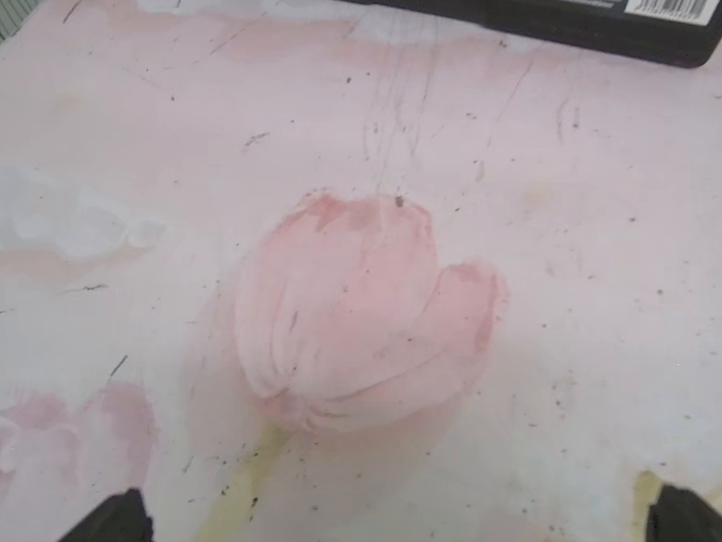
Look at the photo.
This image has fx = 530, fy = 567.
Ranking pixel (564, 128) and pixel (721, 496) by distance from the camera, which comes out farther?
=> Pixel (564, 128) lies farther out.
Given 100 millimeters, is pixel (121, 281) nearer the camera than that?
=> no
In terms of distance to the camera, which is greater: pixel (655, 474) or pixel (342, 113)?
=> Pixel (342, 113), it's more distant.
What's the distance from my viewpoint to pixel (9, 452)? Use millimetres.
=> The camera is 207 millimeters from pixel (9, 452).
How far from the camera would you say pixel (422, 427) is? Use millimetres.
=> Pixel (422, 427) sits about 199 millimeters away.
how far is pixel (9, 452) from pixel (564, 128) in real life
Use millimetres.
=> My estimate is 273 millimeters.
